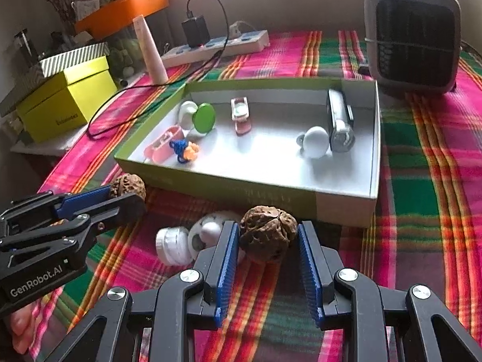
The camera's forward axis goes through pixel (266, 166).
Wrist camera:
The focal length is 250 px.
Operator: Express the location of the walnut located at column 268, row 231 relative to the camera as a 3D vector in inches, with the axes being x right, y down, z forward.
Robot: 0.1, 1.1, 4.2
